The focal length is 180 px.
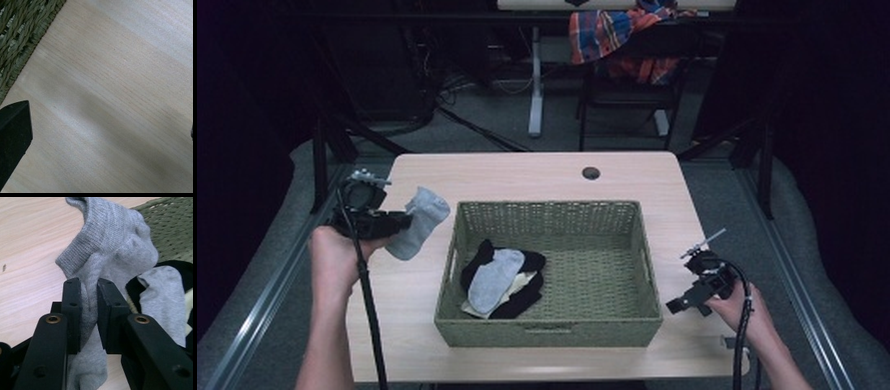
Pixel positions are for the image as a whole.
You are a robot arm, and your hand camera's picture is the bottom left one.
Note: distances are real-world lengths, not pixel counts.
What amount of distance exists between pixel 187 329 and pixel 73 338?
0.861 ft

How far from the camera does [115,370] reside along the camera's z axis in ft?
0.932

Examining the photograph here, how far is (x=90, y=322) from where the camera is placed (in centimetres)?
10.1

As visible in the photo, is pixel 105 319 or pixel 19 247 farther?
pixel 19 247

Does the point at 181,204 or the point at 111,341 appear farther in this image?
the point at 181,204

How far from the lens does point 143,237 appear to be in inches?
5.67

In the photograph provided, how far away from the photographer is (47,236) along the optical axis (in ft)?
1.154

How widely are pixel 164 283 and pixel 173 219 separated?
6.90 inches

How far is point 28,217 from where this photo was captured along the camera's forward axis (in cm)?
36.1

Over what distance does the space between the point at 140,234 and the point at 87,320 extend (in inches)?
3.30

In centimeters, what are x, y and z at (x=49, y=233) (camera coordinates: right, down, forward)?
(-9.7, -12.3, 35.4)

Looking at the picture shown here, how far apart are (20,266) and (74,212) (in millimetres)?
167

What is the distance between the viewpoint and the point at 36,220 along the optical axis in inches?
14.24

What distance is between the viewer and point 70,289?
9.7 centimetres

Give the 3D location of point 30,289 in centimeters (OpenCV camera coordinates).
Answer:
(-12.1, -0.8, 31.1)

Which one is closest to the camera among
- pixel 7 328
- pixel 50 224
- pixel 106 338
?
pixel 106 338

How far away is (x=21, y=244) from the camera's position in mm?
338
